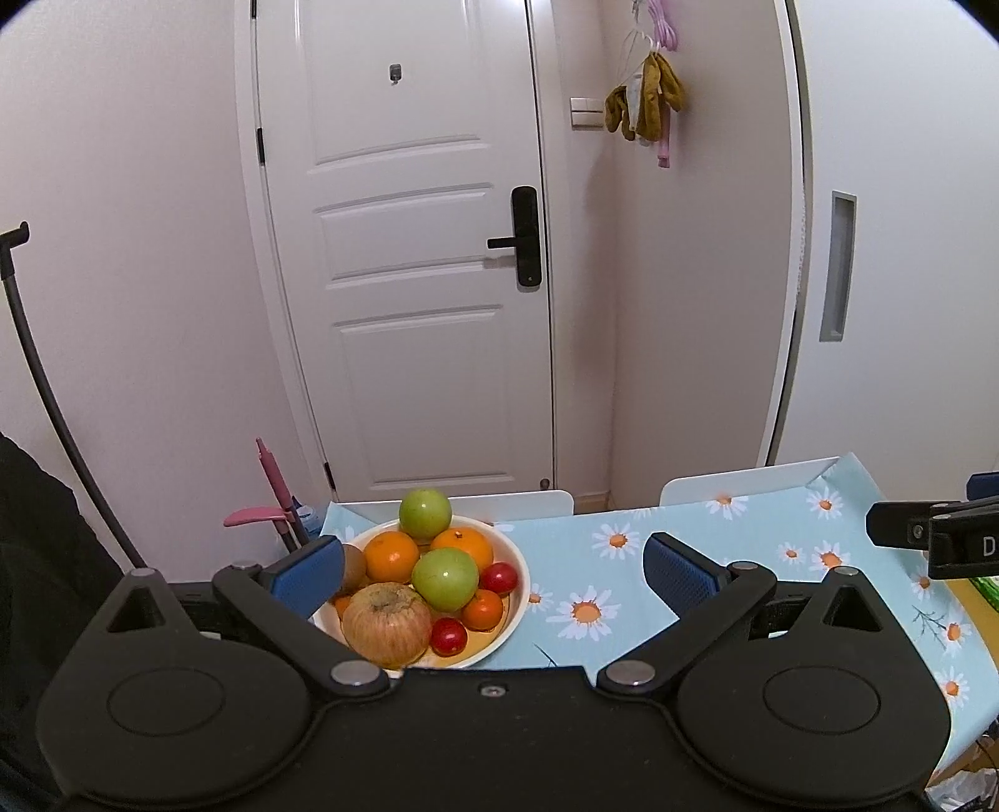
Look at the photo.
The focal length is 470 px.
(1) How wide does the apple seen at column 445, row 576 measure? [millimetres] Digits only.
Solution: 53
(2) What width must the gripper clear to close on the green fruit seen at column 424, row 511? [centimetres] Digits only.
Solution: 5.2
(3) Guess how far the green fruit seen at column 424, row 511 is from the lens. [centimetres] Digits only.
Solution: 44.7
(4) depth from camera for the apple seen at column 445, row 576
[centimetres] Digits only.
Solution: 36.8
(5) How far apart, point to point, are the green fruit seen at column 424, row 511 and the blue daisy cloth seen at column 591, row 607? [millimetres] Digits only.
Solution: 186
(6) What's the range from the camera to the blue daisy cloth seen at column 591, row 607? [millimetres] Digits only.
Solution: 415
